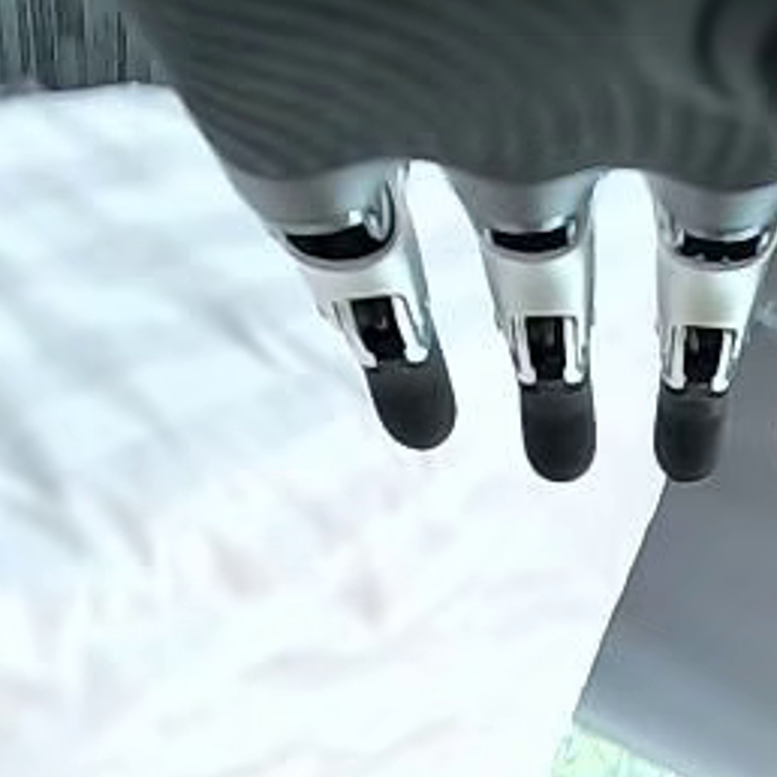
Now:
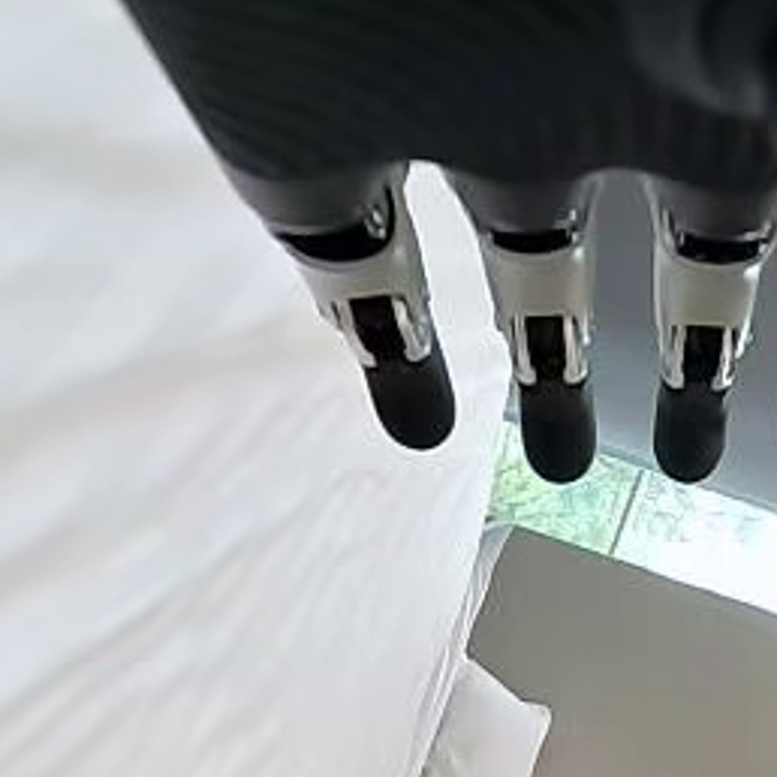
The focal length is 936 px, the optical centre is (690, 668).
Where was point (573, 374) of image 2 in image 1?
on the gripper
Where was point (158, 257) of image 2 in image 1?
[342, 721]
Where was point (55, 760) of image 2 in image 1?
out of view
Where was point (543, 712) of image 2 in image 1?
out of view
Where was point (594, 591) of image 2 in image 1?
out of view
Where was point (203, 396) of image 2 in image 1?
out of view
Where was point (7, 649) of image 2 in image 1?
out of view
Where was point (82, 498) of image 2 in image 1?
out of view
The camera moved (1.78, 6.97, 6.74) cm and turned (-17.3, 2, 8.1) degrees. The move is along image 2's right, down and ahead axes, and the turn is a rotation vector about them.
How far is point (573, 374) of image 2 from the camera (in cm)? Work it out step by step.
Same point in image 1: it moves with the camera, so can't triangulate
Depth by eye: about 17.0 cm
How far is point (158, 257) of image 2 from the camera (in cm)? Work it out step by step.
Same point in image 1: (342, 721)
Lens distortion: small
Without the rotation = (342, 721) rotated by (17.3, -2, -8.1) degrees = (287, 487)
Disparity in y = 487 - 257 = 230 px
Pixels from centre = 487 - 668 = -181 px
Depth = (focal length * move down - pixels from centre * move ahead) / disparity = (936 * 6.97 - (-181) * 6.74) / 230 = (6523.92 - (-1219.94)) / 230 = 7743.86 / 230 = 33.7 cm
